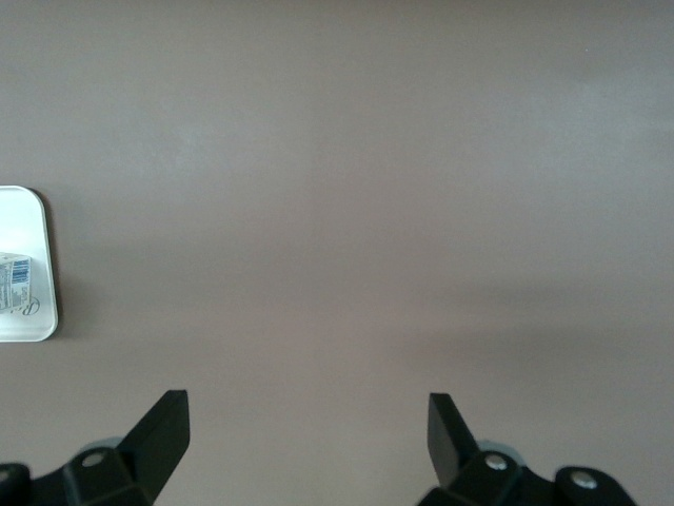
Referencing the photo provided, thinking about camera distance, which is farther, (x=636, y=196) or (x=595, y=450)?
(x=595, y=450)

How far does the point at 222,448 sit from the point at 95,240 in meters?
0.354

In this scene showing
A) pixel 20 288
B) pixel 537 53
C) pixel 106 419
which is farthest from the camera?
pixel 106 419

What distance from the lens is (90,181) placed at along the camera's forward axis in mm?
557

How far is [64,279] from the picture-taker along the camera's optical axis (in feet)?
1.893

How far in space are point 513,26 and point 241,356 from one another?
1.881 feet

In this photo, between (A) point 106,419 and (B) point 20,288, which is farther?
(A) point 106,419

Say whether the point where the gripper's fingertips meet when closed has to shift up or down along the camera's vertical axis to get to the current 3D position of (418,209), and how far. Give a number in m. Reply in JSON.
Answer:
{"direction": "up", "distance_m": 0.121}

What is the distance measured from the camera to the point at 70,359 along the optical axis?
593 mm

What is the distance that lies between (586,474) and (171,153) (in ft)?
1.865

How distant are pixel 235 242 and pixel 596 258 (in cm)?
49.6

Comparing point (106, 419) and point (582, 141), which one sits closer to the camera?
point (582, 141)

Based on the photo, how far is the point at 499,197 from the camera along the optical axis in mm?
546

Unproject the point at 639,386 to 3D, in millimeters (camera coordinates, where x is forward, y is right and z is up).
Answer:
(575, 428, -188)

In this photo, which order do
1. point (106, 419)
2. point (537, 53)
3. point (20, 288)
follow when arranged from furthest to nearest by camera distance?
1. point (106, 419)
2. point (20, 288)
3. point (537, 53)

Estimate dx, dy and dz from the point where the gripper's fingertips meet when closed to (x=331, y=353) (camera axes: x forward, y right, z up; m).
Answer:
(0.417, -0.001, -0.081)

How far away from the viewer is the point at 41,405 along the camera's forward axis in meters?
0.603

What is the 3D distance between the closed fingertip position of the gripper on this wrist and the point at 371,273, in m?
0.405

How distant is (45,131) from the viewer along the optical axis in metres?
0.549

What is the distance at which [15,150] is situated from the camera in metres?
0.553

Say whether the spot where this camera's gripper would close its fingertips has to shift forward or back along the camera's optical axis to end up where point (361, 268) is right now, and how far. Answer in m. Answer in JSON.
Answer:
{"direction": "forward", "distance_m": 0.400}

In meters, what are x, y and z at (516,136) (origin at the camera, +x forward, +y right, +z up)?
(0.534, 0.233, 0.156)

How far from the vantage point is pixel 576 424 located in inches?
23.03

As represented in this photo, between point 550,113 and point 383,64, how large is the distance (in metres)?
0.227

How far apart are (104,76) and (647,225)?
755 mm

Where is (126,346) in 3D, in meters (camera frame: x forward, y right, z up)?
(0.588, -0.309, -0.133)

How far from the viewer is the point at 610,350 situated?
0.570 m
